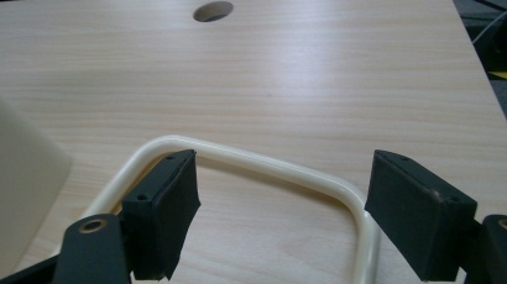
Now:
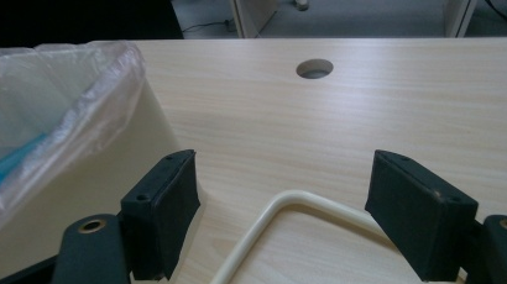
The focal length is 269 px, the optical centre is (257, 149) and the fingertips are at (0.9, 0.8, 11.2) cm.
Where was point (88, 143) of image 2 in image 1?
out of view
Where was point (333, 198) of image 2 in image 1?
[215, 140]
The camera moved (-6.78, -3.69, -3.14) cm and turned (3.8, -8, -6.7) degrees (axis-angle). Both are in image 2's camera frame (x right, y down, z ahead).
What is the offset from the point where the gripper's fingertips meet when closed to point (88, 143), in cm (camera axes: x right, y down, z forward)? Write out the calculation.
Match in image 1: out of view, so can't triangulate
Depth ≈ 12.1 cm
Right of the camera = (x - centre x) × depth / focal length = (88 - 257) × 12.1 / 269 = -7.6 cm
Down from the camera = (y - centre y) × depth / focal length = (143 - 149) × 12.1 / 269 = -0.3 cm
From the fingertips = (right, down, depth) - fingertips = (-7.6, -0.3, 12.1) - (0.9, 0.8, 11.2) = (-8.5, -1.1, 0.9) cm
Between the fingers? no
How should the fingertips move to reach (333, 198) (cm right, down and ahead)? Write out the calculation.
Match in image 1: (215, 140)
Lens distortion: small
Without the rotation = (215, 140) rotated by (-3.8, 8, 6.7) degrees = (253, 155)
Parallax in x = 253 - 333 = -80 px
Pixels from centre = 253 - 257 = -4 px
Depth = (focal length × move right - pixels from centre × move ahead) / parallax = (269 × (-6.78) - (-4) × (-3.14)) / (-80) = (-1823.82 - 12.56) / (-80) = -1836.38 / (-80) = 23.0 cm
Right of the camera = (x - centre x) × depth / focal length = (333 - 257) × 23.0 / 269 = 6.5 cm
Down from the camera = (y - centre y) × depth / focal length = (198 - 149) × 23.0 / 269 = 4.2 cm
From the fingertips = (right, down, depth) - fingertips = (6.5, 4.2, 23.0) - (0.9, 0.8, 11.2) = (5.6, 3.4, 11.8) cm
Between the fingers? no
